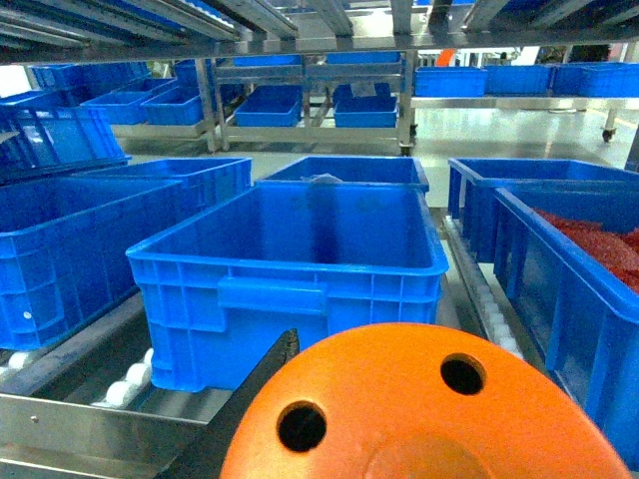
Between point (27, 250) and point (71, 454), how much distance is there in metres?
0.25

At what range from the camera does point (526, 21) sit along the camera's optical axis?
0.94 meters

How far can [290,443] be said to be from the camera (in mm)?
66

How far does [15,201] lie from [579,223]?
107.4cm

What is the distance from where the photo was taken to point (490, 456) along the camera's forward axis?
2.32 inches

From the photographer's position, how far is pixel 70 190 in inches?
35.32

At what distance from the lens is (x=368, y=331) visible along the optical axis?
0.277ft

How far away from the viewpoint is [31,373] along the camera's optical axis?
44.5 cm

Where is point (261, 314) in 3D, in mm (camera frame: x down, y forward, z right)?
(68, 399, -66)

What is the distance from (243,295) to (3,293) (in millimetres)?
347

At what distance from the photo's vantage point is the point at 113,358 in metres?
0.54

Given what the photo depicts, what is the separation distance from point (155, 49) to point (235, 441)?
129.1cm

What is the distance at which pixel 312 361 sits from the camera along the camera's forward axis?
78mm

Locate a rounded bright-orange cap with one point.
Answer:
(419, 409)

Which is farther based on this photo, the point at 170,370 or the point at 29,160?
the point at 29,160

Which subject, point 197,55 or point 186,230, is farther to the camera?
point 197,55

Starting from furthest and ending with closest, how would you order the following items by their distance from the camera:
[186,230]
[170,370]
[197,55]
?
[197,55], [186,230], [170,370]

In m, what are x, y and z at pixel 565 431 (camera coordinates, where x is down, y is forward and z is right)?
(0.029, 0.063, 0.038)
